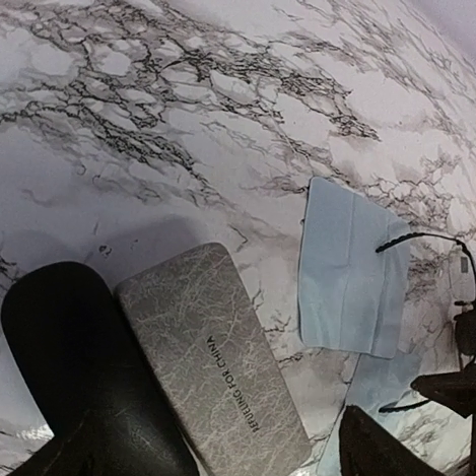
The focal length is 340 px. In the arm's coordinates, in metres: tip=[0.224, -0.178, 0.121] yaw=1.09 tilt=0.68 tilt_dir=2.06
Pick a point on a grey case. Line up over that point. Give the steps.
Grey case: pixel (187, 307)
Going straight down, the gripper lands at: (156, 372)
Offset right in the image ≈ 0.016 m
Offset up in the image ≈ 0.033 m
Image right, in the arm's axes = (cos(yaw), sin(yaw)) = (cos(1.09), sin(1.09)) = (0.462, 0.887)
Image up, in the arm's axes = (-sin(yaw), cos(yaw)) = (-0.887, 0.462)
Move = offset right * image right + offset up * image up = 0.016 * (0.462, 0.887) + 0.033 * (-0.887, 0.462) = (-0.022, 0.029) m
New position = tip + move = (0.224, -0.178) + (-0.022, 0.029) = (0.202, -0.149) m
Distance to move = sqrt((-0.022)^2 + 0.029^2) = 0.036 m
Lined up already (within 0.02 m)? 0.036 >= 0.02, so no
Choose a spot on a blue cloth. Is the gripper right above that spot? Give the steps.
Blue cloth: pixel (351, 286)
Going straight down, the gripper lands at: (156, 372)
Offset right in the image ≈ 0.168 m
Offset up in the image ≈ 0.040 m
Image right, in the arm's axes = (cos(yaw), sin(yaw)) = (cos(1.09), sin(1.09)) = (0.462, 0.887)
Image up, in the arm's axes = (-sin(yaw), cos(yaw)) = (-0.887, 0.462)
Move = offset right * image right + offset up * image up = 0.168 * (0.462, 0.887) + 0.040 * (-0.887, 0.462) = (0.042, 0.167) m
New position = tip + move = (0.224, -0.178) + (0.042, 0.167) = (0.266, -0.011) m
Distance to move = sqrt(0.042^2 + 0.167^2) = 0.172 m
Lined up (within 0.02 m)? 0.172 >= 0.02, so no
